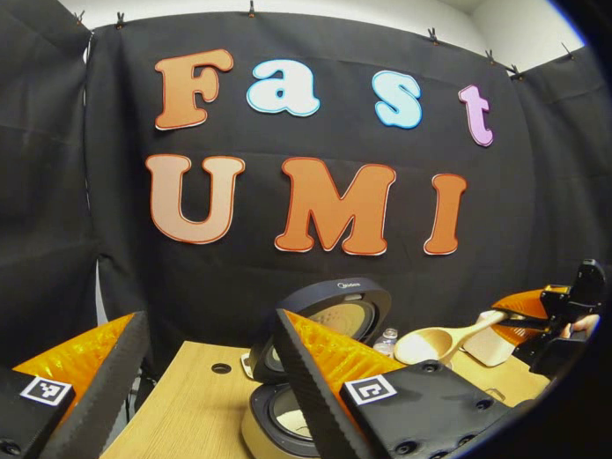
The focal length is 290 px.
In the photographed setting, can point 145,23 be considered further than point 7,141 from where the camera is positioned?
Yes

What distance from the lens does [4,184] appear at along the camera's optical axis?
352 millimetres

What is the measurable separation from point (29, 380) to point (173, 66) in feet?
3.352

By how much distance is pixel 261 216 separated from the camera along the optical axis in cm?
83.3

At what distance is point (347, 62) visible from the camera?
2.685 feet

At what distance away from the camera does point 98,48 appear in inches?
24.95

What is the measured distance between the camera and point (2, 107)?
0.296 metres

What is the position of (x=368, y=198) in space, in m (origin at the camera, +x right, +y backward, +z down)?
(0.200, -0.868, -0.101)

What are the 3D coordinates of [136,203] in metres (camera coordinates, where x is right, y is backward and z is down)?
(-0.559, -0.807, -0.093)

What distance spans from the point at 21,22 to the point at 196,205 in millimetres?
872

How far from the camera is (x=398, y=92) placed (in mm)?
853

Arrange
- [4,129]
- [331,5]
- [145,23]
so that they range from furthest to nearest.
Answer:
[331,5] > [145,23] > [4,129]

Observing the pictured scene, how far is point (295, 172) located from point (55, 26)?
981 mm

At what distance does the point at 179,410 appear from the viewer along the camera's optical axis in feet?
1.540

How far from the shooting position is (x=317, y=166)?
32.72 inches

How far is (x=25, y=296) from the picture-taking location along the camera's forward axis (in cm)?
41.2

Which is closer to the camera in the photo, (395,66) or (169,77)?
(169,77)

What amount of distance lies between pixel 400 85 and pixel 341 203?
535mm

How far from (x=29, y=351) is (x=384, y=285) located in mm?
1079

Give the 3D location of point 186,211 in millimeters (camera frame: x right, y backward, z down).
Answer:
(-369, -813, -59)

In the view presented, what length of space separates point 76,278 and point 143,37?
1.034 meters

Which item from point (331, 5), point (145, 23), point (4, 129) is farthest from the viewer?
point (331, 5)
